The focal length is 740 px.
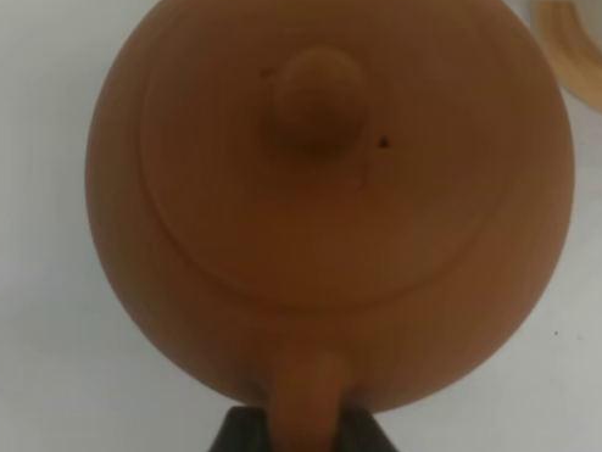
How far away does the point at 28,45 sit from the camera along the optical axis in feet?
0.696

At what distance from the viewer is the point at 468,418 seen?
21.0 centimetres

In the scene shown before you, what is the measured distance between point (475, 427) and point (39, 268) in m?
0.134

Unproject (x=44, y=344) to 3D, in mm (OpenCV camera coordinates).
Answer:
(-77, 35, 220)

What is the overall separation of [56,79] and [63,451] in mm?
111

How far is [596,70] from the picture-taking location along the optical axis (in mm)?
199

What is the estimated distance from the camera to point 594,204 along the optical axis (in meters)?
0.201

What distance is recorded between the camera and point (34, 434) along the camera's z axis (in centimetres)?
22.4

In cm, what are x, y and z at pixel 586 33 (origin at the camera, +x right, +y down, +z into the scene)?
(7.3, -4.9, 19.5)

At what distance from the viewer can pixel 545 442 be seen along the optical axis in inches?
8.20

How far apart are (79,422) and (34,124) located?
90mm

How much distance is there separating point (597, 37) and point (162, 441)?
16.4 cm

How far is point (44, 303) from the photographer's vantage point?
0.718 ft

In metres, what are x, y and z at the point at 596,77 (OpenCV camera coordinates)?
(0.077, -0.039, 0.199)

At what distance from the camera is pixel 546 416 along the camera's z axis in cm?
20.8

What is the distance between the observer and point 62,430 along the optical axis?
0.223m

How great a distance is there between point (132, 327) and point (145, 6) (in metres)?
0.092
